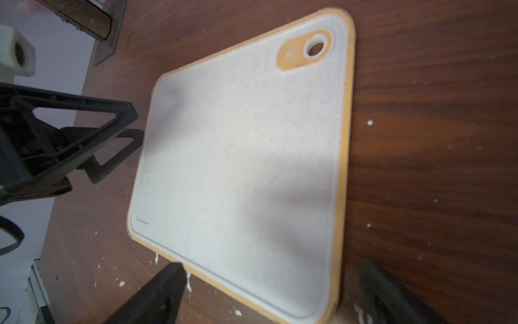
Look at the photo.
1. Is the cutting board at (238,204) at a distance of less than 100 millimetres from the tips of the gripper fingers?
Yes.
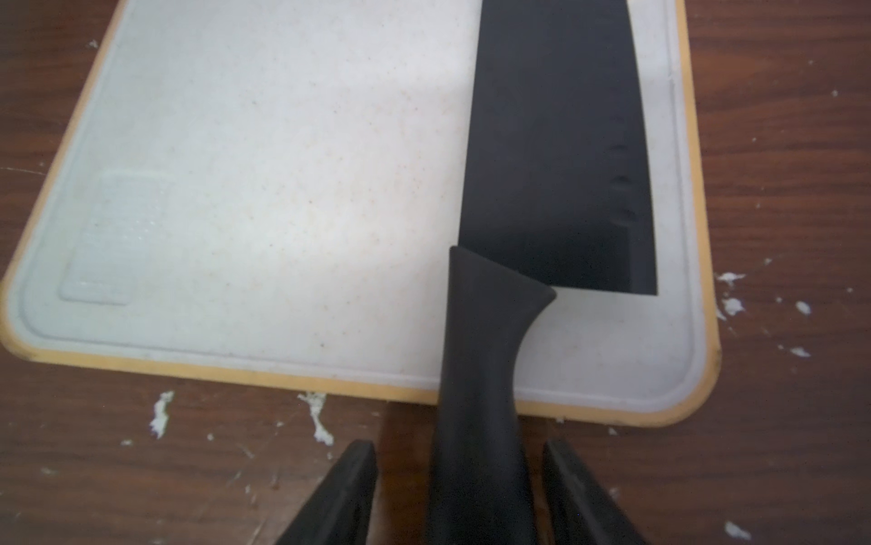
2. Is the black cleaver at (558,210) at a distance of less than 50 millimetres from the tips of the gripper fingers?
No.
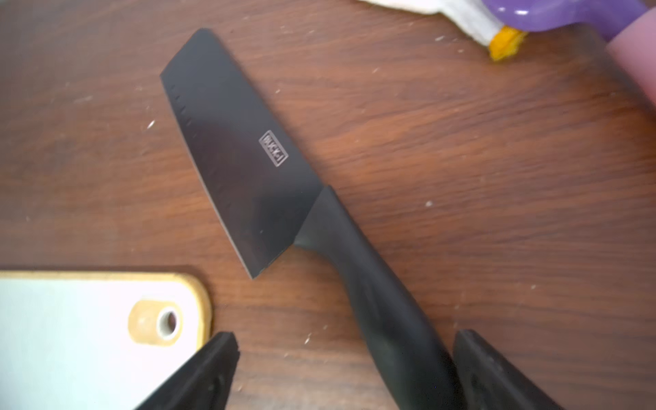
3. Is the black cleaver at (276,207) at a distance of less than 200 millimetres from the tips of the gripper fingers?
Yes.
